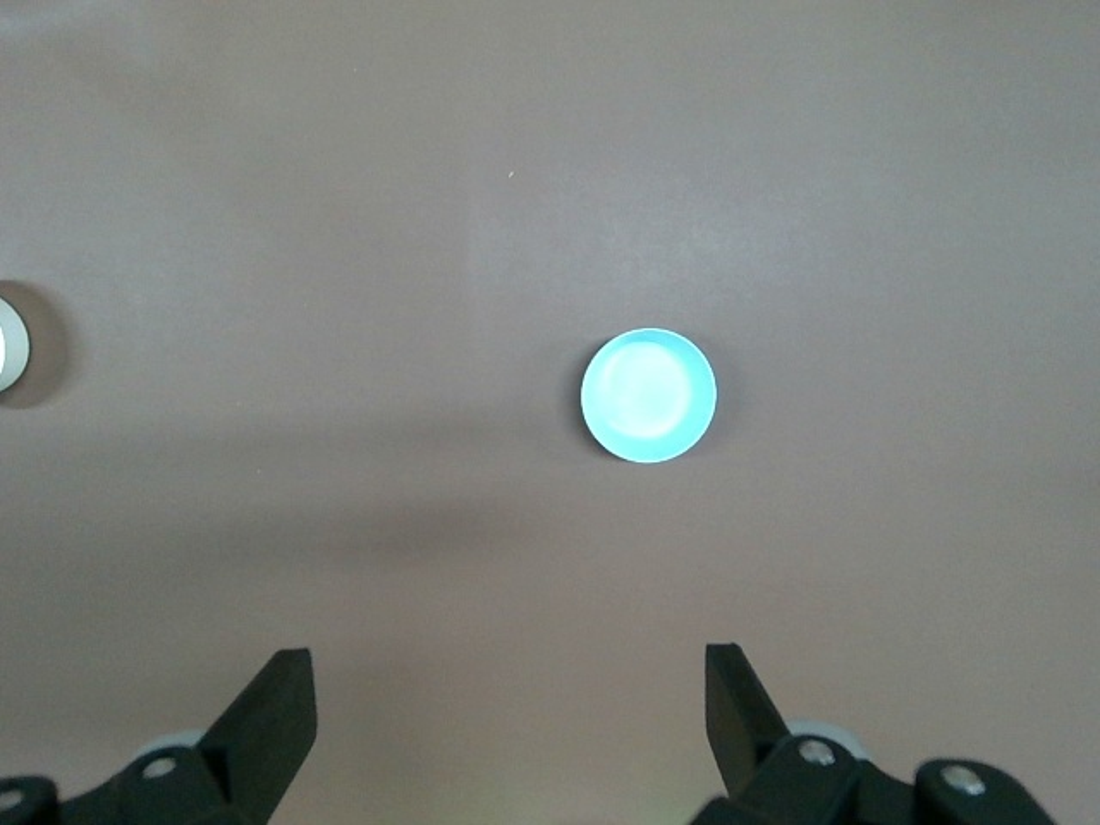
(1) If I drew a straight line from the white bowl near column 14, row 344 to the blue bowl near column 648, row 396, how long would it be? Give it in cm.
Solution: 58.5 cm.
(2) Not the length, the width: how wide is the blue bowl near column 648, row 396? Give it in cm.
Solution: 12.6 cm.
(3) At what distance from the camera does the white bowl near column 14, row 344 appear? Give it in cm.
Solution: 60.2 cm.
